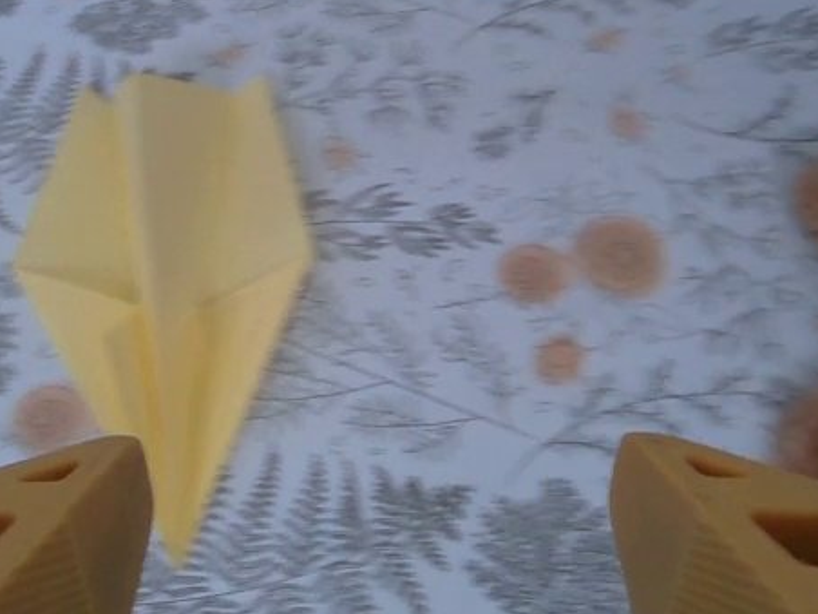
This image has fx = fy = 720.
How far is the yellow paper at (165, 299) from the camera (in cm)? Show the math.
Real size ≈ 11.1 cm
Opposite edges: (24, 240), (275, 345)
Size in pixels = √((275 - 24)² + (345 - 240)²) = 272 px
Distance = focal length × real size / size in pixels = 720 × 11.1 / 272 = 29.4 cm
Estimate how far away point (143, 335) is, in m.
0.284
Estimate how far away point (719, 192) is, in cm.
33.0
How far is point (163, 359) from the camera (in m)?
0.282
